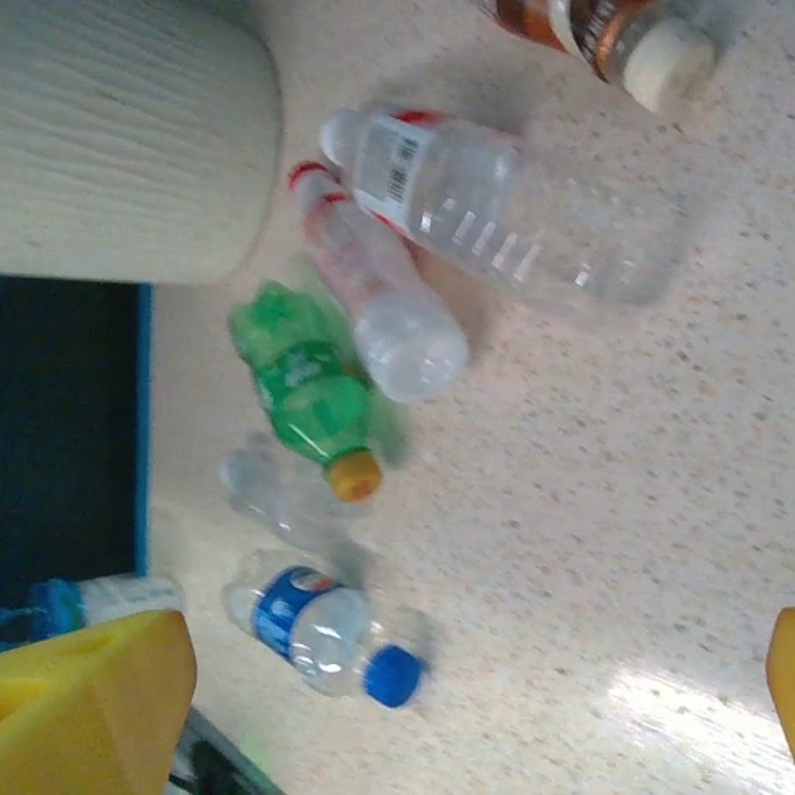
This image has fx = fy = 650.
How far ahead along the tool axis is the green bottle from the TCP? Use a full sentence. Moving straight along its axis, the tool tip reaches the level of the green bottle after 273 mm.
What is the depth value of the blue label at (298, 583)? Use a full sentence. The distance from the camera to the blue label at (298, 583) is 408 mm.
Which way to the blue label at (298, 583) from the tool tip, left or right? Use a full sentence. Relative to the gripper, the blue label at (298, 583) is on the left.
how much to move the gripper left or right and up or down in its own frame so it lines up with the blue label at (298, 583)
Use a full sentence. The alignment correction needed for the blue label at (298, 583) in the gripper's own frame is 110 mm to the left and 210 mm down.
